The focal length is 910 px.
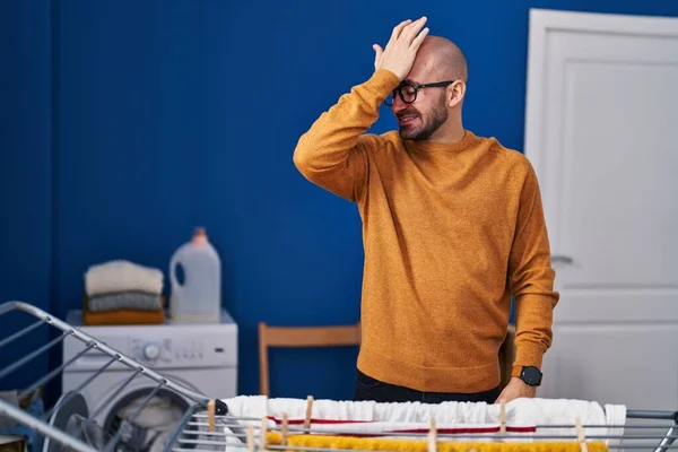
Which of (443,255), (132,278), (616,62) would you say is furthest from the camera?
(616,62)

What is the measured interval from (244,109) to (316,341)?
0.98 m

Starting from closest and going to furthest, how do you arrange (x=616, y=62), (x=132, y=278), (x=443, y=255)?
(x=443, y=255) → (x=132, y=278) → (x=616, y=62)

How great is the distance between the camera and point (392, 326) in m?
1.99

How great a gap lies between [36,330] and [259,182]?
1024 mm

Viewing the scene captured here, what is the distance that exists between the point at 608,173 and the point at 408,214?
2.18m

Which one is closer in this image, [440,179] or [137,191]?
[440,179]

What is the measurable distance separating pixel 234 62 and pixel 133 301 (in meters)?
1.05

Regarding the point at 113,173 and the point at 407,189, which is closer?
the point at 407,189

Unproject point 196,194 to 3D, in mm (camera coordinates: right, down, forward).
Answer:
(-571, -124, 3623)

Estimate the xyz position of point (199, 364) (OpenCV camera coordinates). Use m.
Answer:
(-0.49, 0.49, 3.21)

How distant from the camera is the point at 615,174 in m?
3.91

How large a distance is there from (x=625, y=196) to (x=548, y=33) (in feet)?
2.55

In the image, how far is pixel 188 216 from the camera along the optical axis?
142 inches

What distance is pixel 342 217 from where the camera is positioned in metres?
3.75

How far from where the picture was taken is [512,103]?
3.83 m

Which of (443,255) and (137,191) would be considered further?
(137,191)

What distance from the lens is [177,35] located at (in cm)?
356

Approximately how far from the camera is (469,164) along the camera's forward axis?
2014 millimetres

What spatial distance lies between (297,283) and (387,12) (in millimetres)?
1165

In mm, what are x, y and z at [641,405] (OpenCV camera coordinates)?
(1320, 782, 3963)

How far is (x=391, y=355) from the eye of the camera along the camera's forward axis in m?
1.99

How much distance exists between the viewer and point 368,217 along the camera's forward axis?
2.04 meters
